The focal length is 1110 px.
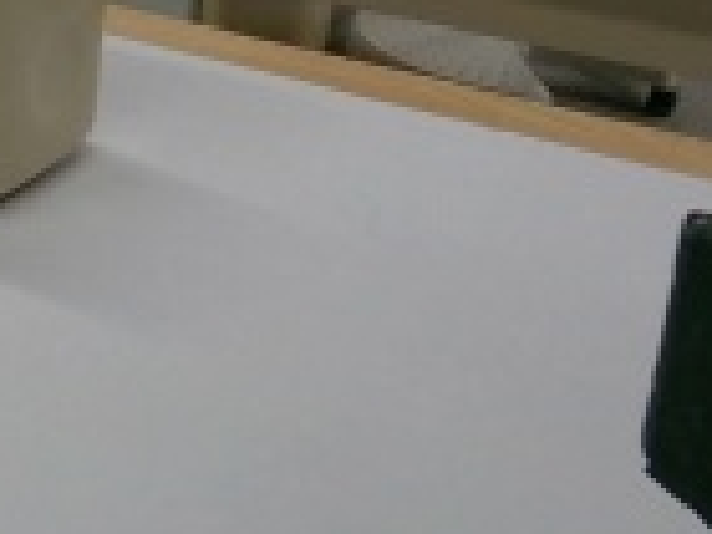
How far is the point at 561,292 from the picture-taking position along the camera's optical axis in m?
0.341

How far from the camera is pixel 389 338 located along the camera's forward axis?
11.98 inches

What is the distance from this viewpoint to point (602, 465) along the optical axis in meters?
0.275

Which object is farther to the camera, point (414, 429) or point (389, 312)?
point (389, 312)

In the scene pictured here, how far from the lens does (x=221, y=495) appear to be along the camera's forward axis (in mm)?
240

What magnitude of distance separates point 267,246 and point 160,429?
0.095 metres

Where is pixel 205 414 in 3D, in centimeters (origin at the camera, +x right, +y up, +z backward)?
(-3.5, -3.5, -26.2)

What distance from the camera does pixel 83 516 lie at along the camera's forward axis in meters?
0.226

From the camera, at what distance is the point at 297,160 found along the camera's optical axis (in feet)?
1.285

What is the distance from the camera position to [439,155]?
41.2 cm

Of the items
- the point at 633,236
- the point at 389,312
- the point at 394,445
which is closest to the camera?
the point at 394,445

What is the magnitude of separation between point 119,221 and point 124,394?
0.279 feet

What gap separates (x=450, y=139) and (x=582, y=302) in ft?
0.355

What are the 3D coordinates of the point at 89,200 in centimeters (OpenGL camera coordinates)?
(-8.3, 2.0, -34.1)

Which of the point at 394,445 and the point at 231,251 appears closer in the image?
the point at 394,445

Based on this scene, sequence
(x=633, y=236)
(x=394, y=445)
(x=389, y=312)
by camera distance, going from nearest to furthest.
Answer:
(x=394, y=445) < (x=389, y=312) < (x=633, y=236)

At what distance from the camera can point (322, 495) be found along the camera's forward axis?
24.6 cm

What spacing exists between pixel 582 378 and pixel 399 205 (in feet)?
0.308

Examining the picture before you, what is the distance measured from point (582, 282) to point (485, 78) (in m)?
1.630

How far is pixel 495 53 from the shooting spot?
201.8cm

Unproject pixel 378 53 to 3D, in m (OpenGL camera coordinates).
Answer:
(0.034, 0.372, -1.971)

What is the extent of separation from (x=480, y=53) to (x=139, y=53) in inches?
62.79

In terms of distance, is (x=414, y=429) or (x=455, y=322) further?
(x=455, y=322)
